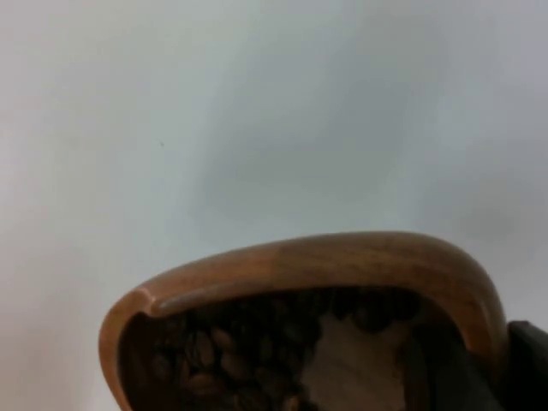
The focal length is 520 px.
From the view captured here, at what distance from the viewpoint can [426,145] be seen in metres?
0.26

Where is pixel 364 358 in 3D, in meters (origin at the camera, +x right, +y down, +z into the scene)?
(0.022, 0.034, 0.129)

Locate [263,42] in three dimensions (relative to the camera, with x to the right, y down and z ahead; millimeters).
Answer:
(-5, -91, 267)

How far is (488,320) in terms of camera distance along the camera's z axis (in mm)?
106

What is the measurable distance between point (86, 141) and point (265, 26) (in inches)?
4.32

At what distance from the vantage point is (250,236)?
266 millimetres

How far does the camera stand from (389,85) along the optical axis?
0.26 m

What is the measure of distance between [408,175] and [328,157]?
0.04m

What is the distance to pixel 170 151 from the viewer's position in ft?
0.88

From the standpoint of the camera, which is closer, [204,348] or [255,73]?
[204,348]

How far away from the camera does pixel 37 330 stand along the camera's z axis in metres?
0.27

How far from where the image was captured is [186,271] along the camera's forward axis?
123mm

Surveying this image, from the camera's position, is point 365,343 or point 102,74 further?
point 102,74

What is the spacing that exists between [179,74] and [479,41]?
15.1 cm

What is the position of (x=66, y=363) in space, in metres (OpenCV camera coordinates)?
(-0.106, 0.074, 0.271)

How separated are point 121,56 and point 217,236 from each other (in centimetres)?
10.6

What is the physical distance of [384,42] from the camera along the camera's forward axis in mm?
262

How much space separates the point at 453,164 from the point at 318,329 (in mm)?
160

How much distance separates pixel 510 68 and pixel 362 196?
95 mm

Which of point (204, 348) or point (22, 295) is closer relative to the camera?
point (204, 348)

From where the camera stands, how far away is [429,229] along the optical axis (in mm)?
260
